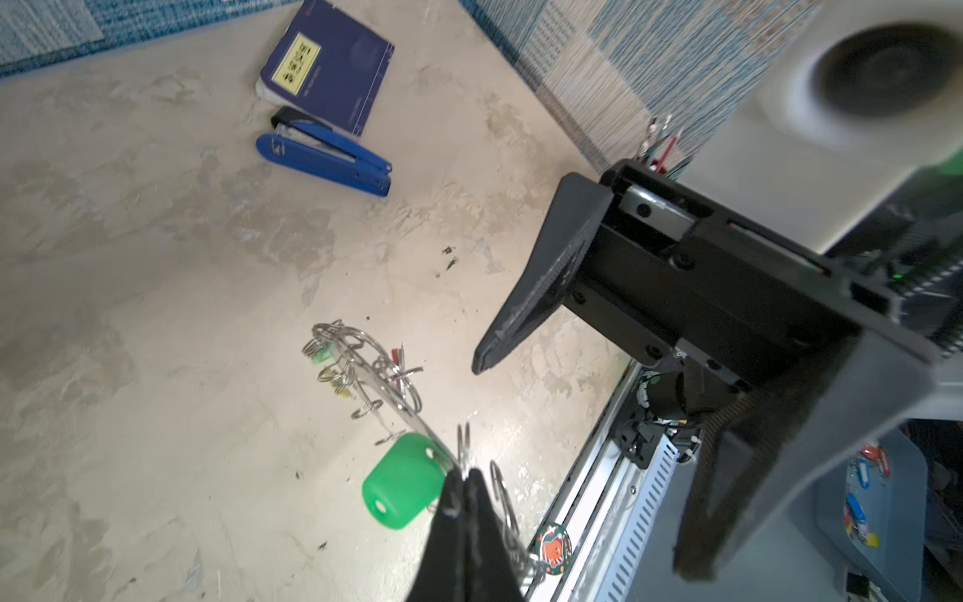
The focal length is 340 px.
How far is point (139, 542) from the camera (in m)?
0.277
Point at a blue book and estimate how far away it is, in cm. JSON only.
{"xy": [326, 67], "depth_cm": 46.4}
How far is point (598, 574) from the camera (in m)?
0.412
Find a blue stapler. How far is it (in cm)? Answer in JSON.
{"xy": [302, 145], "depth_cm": 39.9}
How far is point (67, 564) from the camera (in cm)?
25.9
